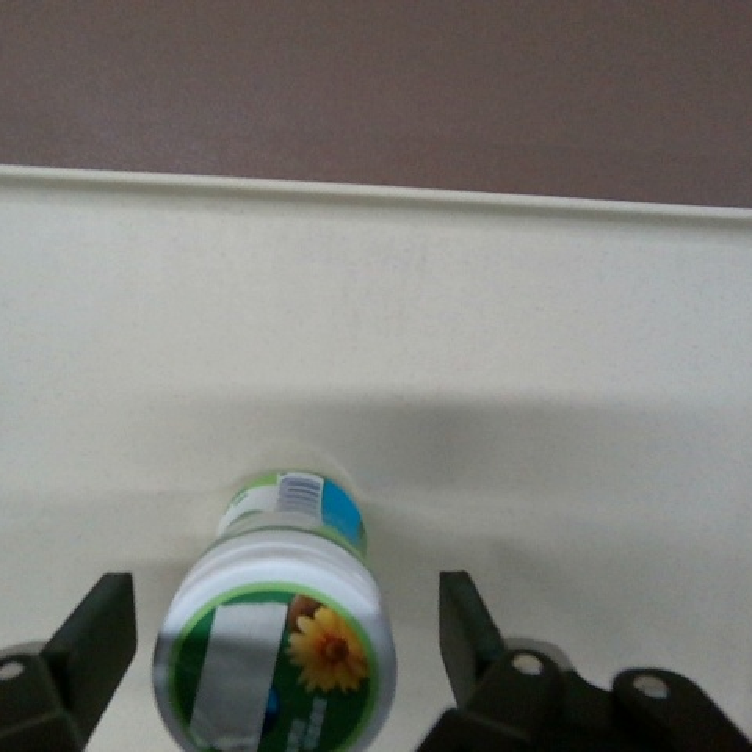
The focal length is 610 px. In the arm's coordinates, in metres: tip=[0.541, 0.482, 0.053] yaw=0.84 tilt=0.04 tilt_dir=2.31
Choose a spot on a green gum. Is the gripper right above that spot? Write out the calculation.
Green gum: pixel (276, 668)
Where the gripper would land: (289, 584)
Error right in the image ≈ -0.001 m
Error up in the image ≈ -0.008 m
Image right, in the arm's axes = (cos(yaw), sin(yaw)) = (cos(0.84), sin(0.84)) = (0.667, 0.745)
Image up, in the arm's axes = (-sin(yaw), cos(yaw)) = (-0.745, 0.667)
Move = error right × image right + error up × image up = -0.001 × (0.667, 0.745) + (-0.008) × (-0.745, 0.667) = (0.005, -0.006) m
Target = tip + move = (0.541, 0.482) + (0.005, -0.006) = (0.546, 0.476) m
Length of the move = √(0.005² + (-0.006)²) = 0.008 m
Lined up (within 0.02 m)? 0.008 < 0.02, so yes
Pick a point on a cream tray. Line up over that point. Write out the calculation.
Cream tray: pixel (571, 392)
Where the gripper would land: (289, 584)
Error right in the image ≈ 0.096 m
Error up in the image ≈ 0.040 m
Image right, in the arm's axes = (cos(yaw), sin(yaw)) = (cos(0.84), sin(0.84)) = (0.667, 0.745)
Image up, in the arm's axes = (-sin(yaw), cos(yaw)) = (-0.745, 0.667)
Move = error right × image right + error up × image up = 0.096 × (0.667, 0.745) + 0.040 × (-0.745, 0.667) = (0.034, 0.098) m
Target = tip + move = (0.541, 0.482) + (0.034, 0.098) = (0.575, 0.580) m
Length of the move = √(0.034² + 0.098²) = 0.104 m
Lined up before moving (within 0.02 m)? 0.104 ≥ 0.02, so no
